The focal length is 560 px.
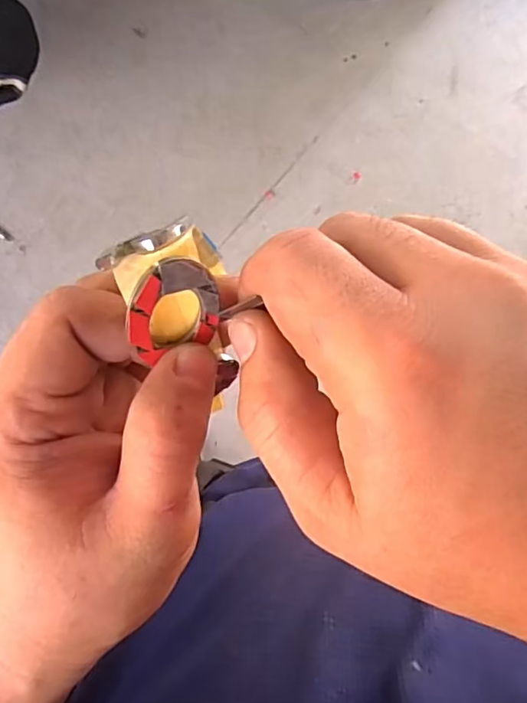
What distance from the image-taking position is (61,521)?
0.17m

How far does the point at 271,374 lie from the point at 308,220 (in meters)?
1.36

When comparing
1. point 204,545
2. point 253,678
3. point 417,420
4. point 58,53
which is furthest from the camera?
point 58,53

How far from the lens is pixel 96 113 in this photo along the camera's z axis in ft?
4.81

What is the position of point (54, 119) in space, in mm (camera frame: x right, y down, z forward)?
(-545, -605, 1459)

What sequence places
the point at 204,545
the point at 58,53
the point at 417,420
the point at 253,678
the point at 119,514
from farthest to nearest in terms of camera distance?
the point at 58,53 → the point at 204,545 → the point at 253,678 → the point at 119,514 → the point at 417,420

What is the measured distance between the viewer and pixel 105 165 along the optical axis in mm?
1458

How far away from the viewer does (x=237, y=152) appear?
1.49 metres

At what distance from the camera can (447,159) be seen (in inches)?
59.32

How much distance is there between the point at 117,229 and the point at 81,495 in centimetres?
133.1

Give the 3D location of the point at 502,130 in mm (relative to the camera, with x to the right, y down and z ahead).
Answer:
(648, -598, 1514)

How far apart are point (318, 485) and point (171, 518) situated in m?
0.05

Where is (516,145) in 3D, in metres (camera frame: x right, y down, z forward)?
(0.682, -0.554, 1.506)

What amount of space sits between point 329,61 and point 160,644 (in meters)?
1.62

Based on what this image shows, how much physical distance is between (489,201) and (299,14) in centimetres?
73.5

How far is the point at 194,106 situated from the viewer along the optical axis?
1.51 meters

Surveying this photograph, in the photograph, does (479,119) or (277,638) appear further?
(479,119)

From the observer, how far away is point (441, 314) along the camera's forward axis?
0.13 meters

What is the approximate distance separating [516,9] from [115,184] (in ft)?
3.99

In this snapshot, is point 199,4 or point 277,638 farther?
point 199,4

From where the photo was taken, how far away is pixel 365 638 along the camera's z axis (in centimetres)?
23.0

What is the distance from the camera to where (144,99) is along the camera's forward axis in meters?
1.49

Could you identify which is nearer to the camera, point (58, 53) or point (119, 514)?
point (119, 514)
